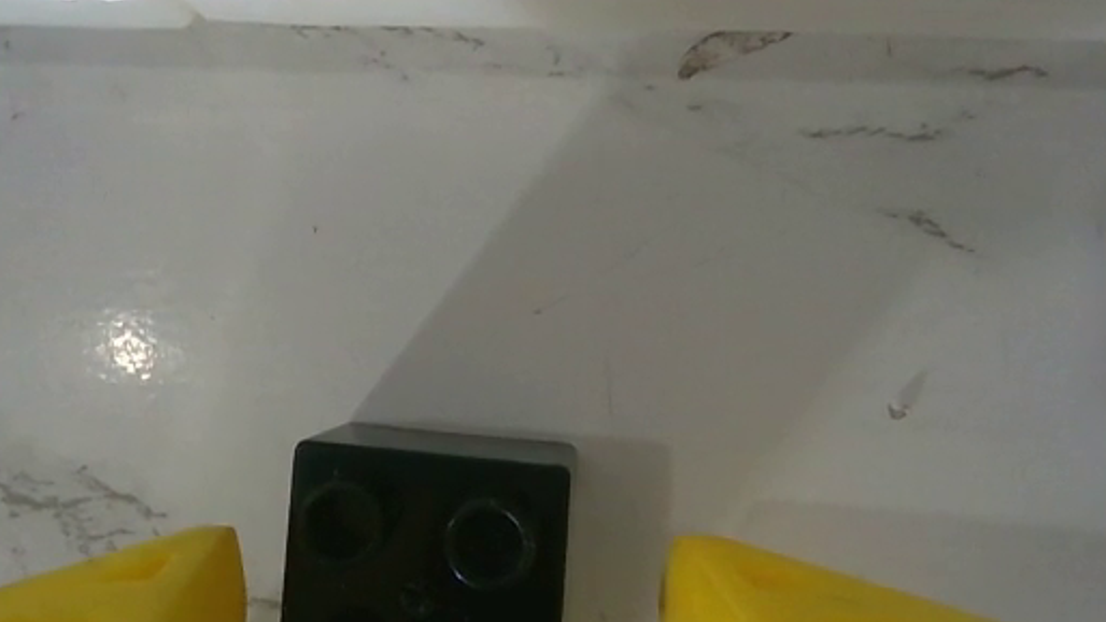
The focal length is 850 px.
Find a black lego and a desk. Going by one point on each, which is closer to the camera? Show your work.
Black lego: pixel (424, 616), depth ≈ 9.0 cm
Desk: pixel (84, 265), depth ≈ 12.5 cm
Compare the depths: 9.0 < 12.5
Answer: black lego
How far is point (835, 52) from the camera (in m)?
0.108
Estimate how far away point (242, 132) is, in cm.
12.2
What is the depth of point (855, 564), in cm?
10.2
